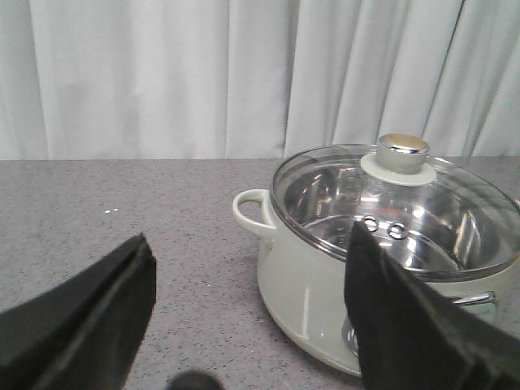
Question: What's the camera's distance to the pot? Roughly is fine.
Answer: 14 in

